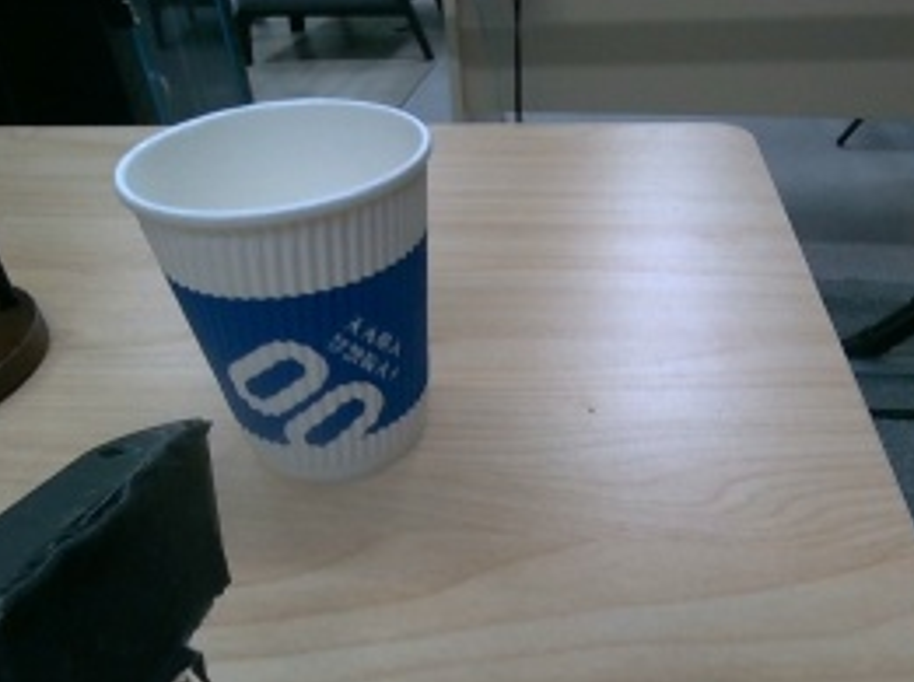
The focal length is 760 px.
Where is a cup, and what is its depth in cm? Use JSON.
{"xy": [327, 211], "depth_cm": 16.8}
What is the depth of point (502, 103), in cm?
149.9
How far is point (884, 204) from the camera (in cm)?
188.9
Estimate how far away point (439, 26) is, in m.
3.473
